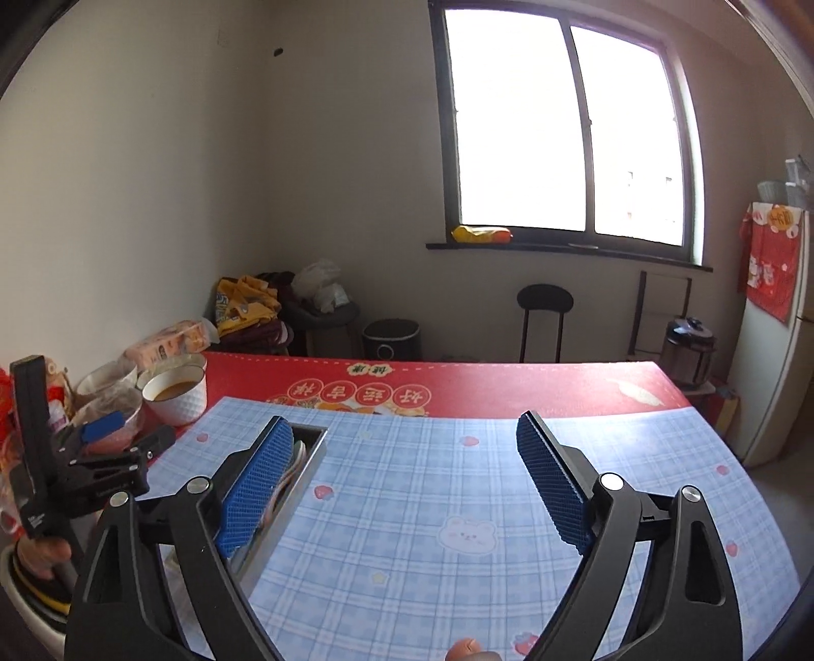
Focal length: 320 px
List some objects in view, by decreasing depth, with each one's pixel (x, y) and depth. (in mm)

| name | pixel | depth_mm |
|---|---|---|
| yellow plastic package | [462, 234] | 1257 |
| black trash can | [395, 339] | 1212 |
| black chair | [538, 297] | 1209 |
| white plastic bag | [317, 275] | 1190 |
| white plastic bag | [333, 296] | 1189 |
| yellow bag | [250, 301] | 1045 |
| white bowl | [198, 359] | 681 |
| red tablecloth | [441, 390] | 594 |
| white bowl | [184, 409] | 468 |
| gray tray | [318, 441] | 407 |

